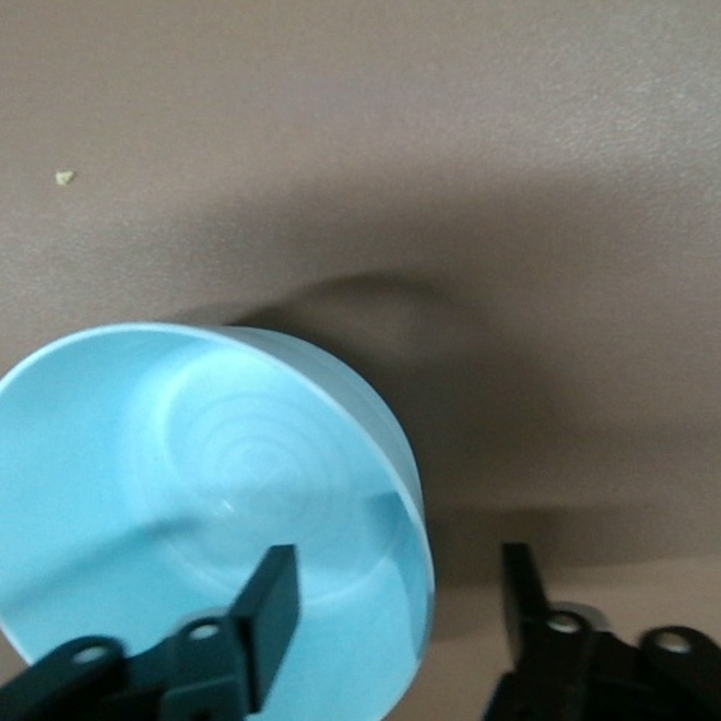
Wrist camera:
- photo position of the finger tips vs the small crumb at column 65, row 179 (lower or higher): lower
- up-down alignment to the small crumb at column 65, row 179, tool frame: 4 inches up
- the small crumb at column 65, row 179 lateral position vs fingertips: 4 inches left
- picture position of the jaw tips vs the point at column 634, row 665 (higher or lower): higher
